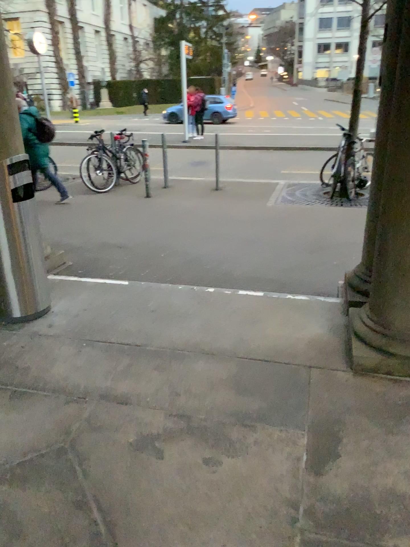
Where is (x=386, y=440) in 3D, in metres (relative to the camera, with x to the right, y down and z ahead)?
(0.77, 0.73, 1.91)

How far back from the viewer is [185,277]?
410cm

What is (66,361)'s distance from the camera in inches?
99.6

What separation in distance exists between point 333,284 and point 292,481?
7.88 ft

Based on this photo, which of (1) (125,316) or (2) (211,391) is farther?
(1) (125,316)

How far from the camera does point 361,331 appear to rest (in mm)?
2428

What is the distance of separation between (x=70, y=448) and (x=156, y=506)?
18.8 inches

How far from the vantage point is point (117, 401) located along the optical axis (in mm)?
2180

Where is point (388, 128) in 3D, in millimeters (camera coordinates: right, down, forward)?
(1033, -779, 2535)

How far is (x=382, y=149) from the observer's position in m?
2.62

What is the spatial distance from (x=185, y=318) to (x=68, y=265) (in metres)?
1.80

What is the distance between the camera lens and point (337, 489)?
5.49 feet

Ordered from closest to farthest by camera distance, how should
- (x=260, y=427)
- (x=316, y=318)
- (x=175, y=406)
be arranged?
(x=260, y=427), (x=175, y=406), (x=316, y=318)

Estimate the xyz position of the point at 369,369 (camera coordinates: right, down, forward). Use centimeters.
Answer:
(85, 53, 234)

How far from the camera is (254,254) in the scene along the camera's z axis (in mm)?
4691

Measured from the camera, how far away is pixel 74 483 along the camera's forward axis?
1.72 m

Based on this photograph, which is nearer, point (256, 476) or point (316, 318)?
point (256, 476)

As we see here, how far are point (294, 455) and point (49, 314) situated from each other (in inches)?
76.9

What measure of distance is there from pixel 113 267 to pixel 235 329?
187cm

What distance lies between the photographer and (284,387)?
2270 millimetres

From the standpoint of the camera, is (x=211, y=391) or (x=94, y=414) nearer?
(x=94, y=414)

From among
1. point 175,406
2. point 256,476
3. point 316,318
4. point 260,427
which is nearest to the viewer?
point 256,476

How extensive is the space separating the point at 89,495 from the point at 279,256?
3319 millimetres
